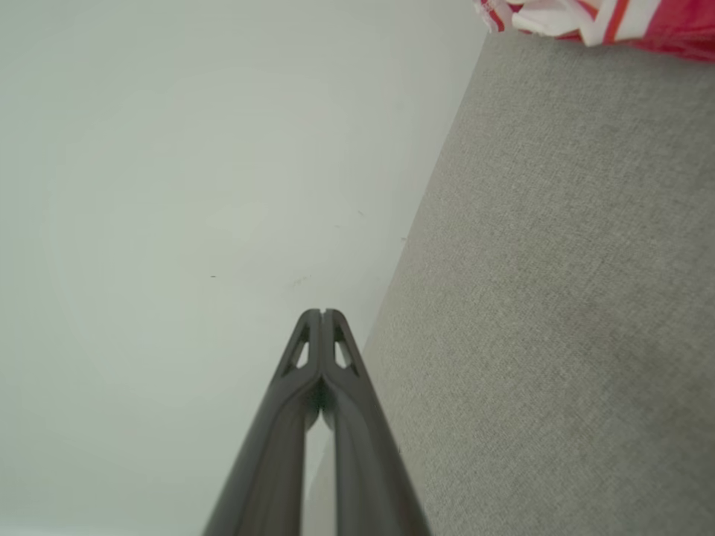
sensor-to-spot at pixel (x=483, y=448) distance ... 197 mm
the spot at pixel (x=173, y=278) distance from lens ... 663 mm
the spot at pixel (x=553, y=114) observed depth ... 212 mm
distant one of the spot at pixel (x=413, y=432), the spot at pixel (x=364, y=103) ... The spot at pixel (x=364, y=103)
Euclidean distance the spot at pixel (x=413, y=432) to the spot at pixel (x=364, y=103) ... 494 mm
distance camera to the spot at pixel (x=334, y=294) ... 718 mm
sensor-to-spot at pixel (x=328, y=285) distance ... 709 mm
